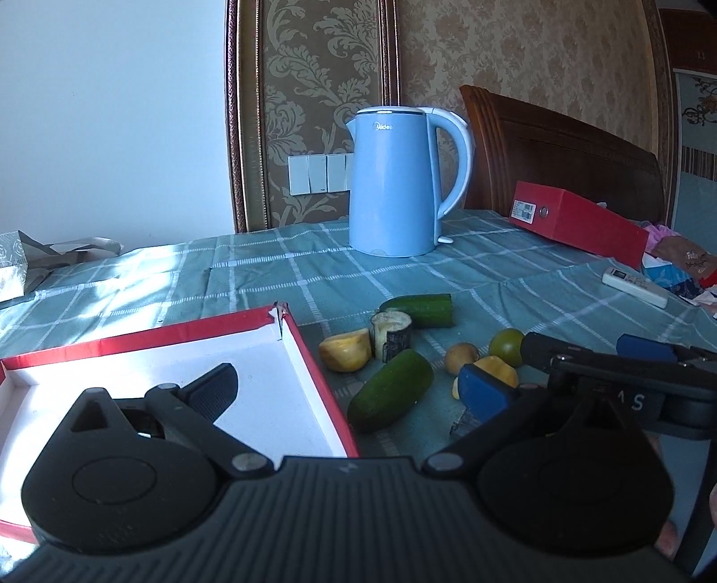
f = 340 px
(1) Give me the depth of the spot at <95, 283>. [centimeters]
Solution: I'd estimate 43.7 centimeters.
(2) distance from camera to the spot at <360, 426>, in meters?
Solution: Approximately 0.205 meters.
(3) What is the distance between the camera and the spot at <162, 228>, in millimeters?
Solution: 677 millimeters from the camera.
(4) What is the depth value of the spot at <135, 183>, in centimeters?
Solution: Maybe 62.6 centimeters.
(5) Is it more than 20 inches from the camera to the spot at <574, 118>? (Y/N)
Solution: Y
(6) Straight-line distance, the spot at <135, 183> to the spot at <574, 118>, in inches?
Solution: It comes to 61.0 inches.
